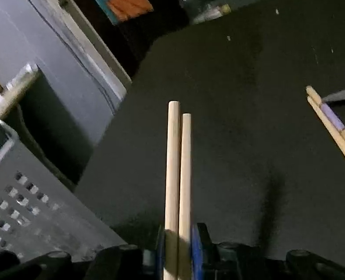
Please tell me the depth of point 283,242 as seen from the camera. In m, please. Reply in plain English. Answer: From the viewpoint of this photo, point 283,242 is 0.190 m away.
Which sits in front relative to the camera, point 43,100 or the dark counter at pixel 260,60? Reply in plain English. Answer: Comparing how far point 43,100 and the dark counter at pixel 260,60 are from the camera, the nearer is the dark counter at pixel 260,60.
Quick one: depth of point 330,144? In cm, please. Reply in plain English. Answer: The z-distance from the camera to point 330,144 is 22.3 cm.
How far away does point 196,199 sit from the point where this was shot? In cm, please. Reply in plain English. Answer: From the viewpoint of this photo, point 196,199 is 25.8 cm away.
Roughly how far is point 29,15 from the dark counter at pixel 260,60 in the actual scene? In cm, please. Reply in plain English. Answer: The straight-line distance between point 29,15 and the dark counter at pixel 260,60 is 84.3 cm.
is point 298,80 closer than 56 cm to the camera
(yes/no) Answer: Yes.
